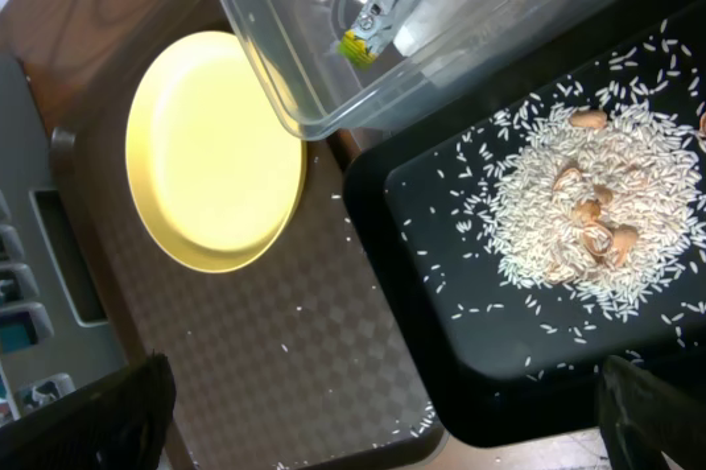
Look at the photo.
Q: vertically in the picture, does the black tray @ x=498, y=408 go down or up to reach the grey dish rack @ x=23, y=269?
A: Up.
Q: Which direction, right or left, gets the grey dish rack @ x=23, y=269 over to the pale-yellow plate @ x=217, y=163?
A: Right.
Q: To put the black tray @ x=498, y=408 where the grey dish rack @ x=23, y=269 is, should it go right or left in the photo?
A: Left.
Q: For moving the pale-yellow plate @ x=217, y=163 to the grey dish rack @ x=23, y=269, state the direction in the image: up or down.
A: Down.
